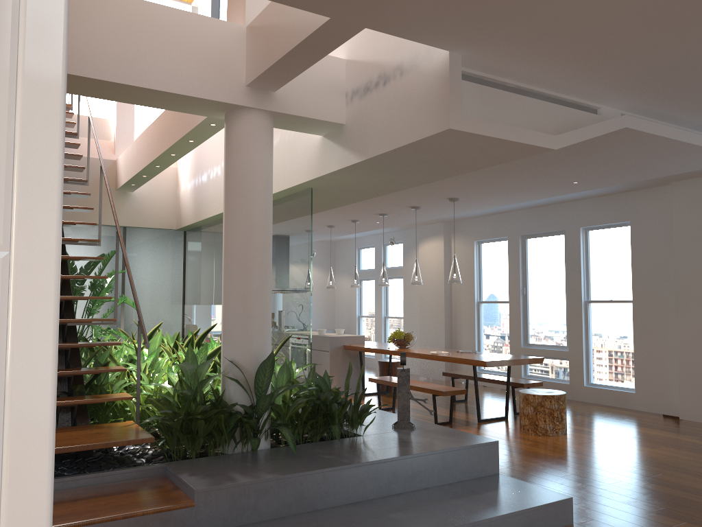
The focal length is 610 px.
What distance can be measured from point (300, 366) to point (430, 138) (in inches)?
94.8

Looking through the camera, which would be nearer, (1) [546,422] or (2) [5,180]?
(2) [5,180]

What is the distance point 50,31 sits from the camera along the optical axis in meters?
0.42

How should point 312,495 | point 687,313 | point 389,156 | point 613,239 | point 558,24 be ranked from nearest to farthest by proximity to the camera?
point 558,24
point 312,495
point 389,156
point 687,313
point 613,239

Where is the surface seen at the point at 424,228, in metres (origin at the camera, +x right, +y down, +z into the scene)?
(1.32, -0.63, 10.92)

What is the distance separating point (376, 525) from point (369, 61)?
9.46 ft

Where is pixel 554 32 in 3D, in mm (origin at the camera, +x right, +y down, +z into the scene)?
(1065, -1204, 3173)

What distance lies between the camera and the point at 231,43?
3.92 m

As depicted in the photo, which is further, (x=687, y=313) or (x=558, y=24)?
(x=687, y=313)

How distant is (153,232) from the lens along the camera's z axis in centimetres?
791

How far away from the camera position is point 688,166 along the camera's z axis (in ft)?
17.9

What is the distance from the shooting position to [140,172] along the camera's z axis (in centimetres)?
655

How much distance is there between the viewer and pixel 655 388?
23.9 ft

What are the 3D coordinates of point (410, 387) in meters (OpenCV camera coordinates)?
(0.67, 1.39, 6.82)

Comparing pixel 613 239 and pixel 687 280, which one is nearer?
pixel 687 280

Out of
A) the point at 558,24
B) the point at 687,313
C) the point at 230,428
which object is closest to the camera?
the point at 558,24

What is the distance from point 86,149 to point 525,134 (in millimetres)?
5802

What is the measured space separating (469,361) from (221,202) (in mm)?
3173

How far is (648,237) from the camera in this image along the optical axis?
740cm

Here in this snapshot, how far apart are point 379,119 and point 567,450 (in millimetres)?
3428

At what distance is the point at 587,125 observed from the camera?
166 inches

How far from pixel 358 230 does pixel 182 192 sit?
3.36 meters

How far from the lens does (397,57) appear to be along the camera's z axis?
3.83 m
